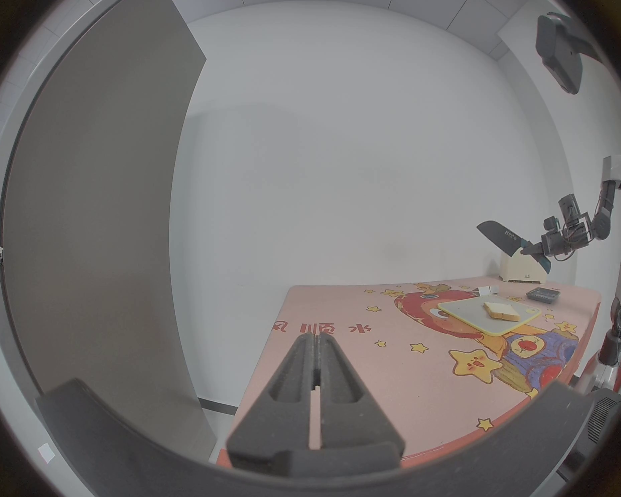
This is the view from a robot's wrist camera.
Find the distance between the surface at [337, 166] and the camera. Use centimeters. 62.7 centimeters.
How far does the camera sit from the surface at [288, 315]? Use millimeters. 379 millimeters.
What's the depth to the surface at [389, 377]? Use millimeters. 177 millimeters.
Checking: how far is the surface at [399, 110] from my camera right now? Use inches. 24.1 inches.
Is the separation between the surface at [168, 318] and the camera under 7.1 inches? No.
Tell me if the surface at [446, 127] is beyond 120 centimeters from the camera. No.
